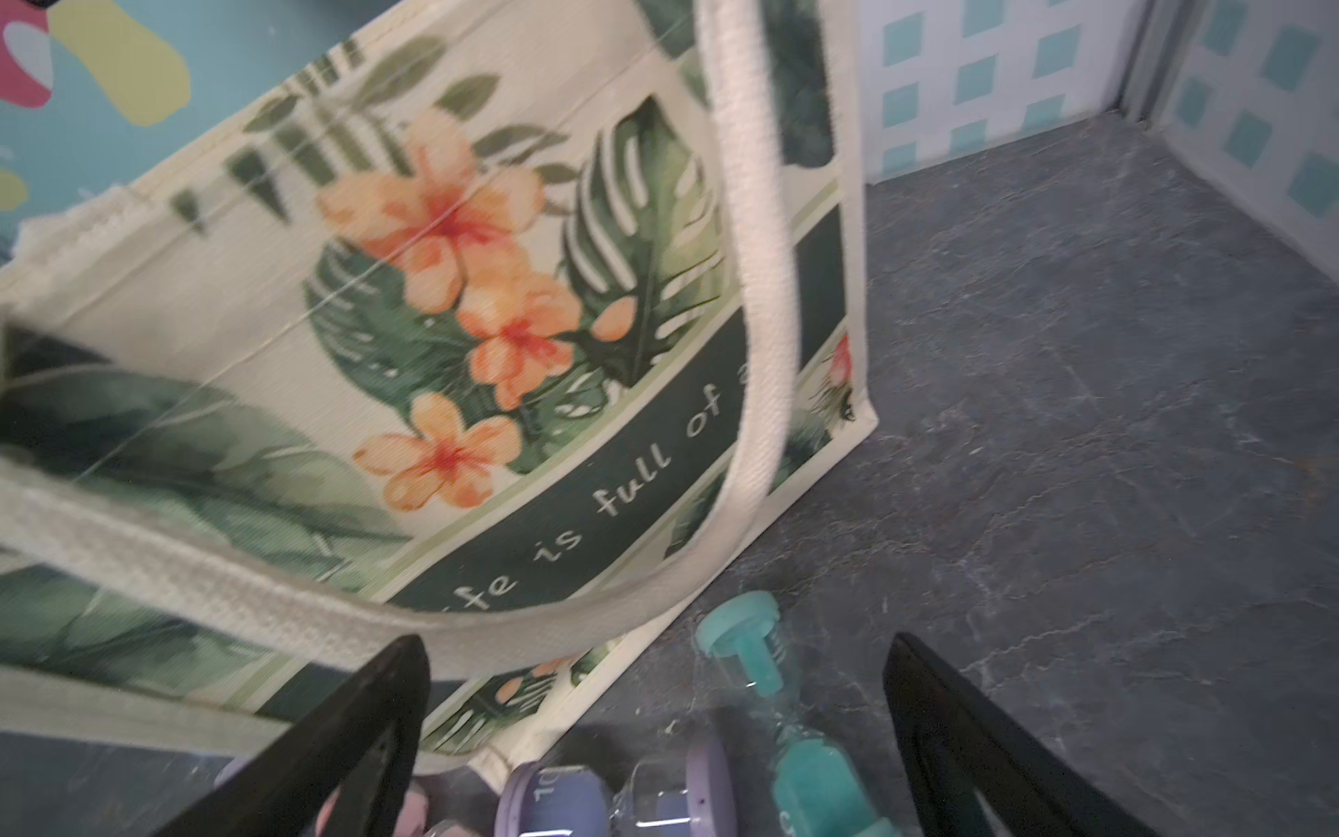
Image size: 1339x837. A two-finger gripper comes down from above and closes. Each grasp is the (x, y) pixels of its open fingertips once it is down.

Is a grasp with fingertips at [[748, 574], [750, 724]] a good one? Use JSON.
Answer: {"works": true}

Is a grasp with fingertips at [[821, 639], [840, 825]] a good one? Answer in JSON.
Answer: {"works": false, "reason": "misses"}

